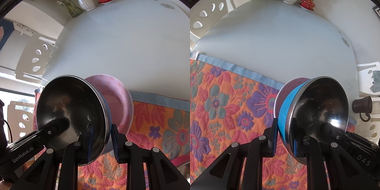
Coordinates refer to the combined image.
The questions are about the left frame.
- Between the spot at pixel (68, 113) and the spot at pixel (29, 104), how much farther out is the latter?
- around 302 mm
- Please estimate how far the spot at pixel (127, 52) lies from the floral cloth seen at (172, 131).
- around 222 mm
- Find the depth of the floral cloth seen at (172, 131).
- around 113 mm
